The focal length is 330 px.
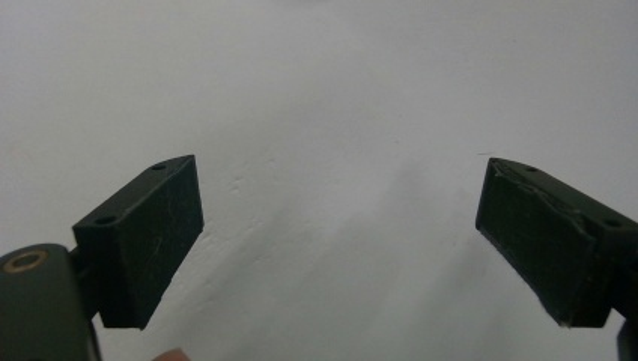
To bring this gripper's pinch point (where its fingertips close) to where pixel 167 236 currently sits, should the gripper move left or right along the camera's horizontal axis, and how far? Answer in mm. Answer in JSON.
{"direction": "left", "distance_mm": 48}

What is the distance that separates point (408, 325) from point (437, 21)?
161 millimetres

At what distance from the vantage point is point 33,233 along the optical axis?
134 millimetres

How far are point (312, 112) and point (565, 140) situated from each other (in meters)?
0.118

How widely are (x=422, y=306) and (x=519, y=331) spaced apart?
35 millimetres

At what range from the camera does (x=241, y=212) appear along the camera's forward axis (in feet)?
0.450

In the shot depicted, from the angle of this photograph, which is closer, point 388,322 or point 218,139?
point 388,322

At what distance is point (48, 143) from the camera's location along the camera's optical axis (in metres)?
0.153

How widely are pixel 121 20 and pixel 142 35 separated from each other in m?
0.020

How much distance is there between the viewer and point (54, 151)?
0.152 metres

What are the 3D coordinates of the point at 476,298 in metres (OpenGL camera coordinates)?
(0.058, -0.044, -0.121)

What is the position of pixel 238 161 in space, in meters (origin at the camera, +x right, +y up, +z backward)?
(-0.036, 0.009, -0.147)

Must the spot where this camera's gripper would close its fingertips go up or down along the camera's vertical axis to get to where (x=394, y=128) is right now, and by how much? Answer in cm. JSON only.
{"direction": "up", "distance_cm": 2.6}

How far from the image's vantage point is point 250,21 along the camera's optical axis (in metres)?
0.187

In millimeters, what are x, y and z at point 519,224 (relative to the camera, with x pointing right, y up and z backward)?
(50, -11, -81)

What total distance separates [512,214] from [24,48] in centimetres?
24.9

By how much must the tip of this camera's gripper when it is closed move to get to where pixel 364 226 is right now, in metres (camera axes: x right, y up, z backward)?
(0.009, -0.017, -0.022)

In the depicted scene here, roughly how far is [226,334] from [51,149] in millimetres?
121

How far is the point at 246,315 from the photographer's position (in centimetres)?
12.0

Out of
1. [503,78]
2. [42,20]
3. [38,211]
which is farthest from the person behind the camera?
[42,20]

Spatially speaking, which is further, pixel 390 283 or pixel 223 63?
pixel 223 63

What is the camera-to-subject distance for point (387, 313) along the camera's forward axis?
119 mm

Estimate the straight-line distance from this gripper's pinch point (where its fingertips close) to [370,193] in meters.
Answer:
0.031

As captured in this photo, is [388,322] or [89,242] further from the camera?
[388,322]

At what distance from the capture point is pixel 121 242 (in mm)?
65

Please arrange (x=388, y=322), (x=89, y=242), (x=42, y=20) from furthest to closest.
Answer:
1. (x=42, y=20)
2. (x=388, y=322)
3. (x=89, y=242)

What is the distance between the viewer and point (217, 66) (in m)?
0.172
